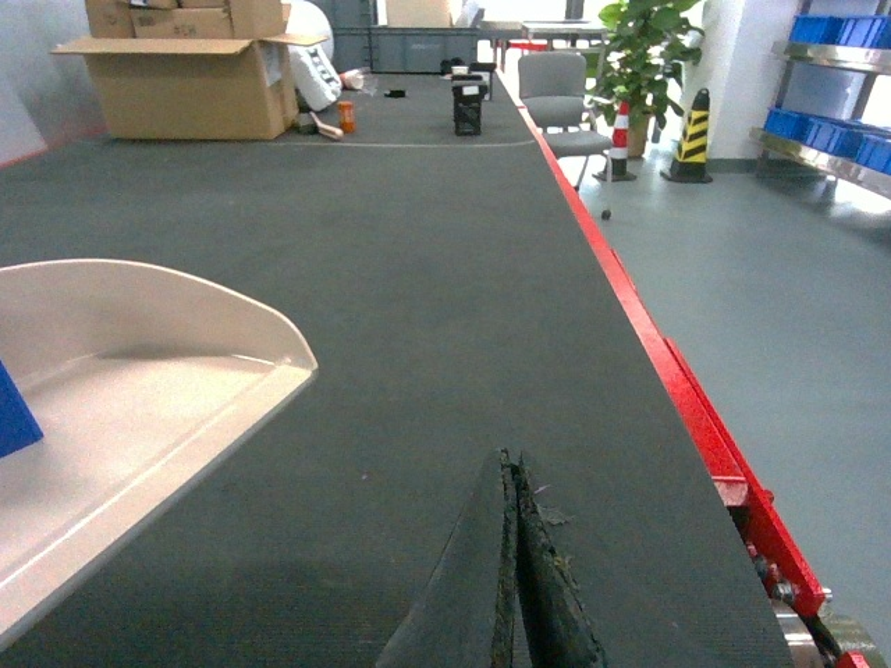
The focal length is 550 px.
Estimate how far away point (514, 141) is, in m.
1.535
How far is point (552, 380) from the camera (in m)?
0.570
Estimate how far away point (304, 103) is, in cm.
193.9
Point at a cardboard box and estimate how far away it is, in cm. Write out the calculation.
Location: (156, 24)
Edges: (132, 23), (231, 23)
Apparent size = 231 − 132 = 99 px
Real size ≈ 26.1 cm
Depth = focal length × real size ÷ apparent size = 550 × 26.1 ÷ 99 = 145.0 cm
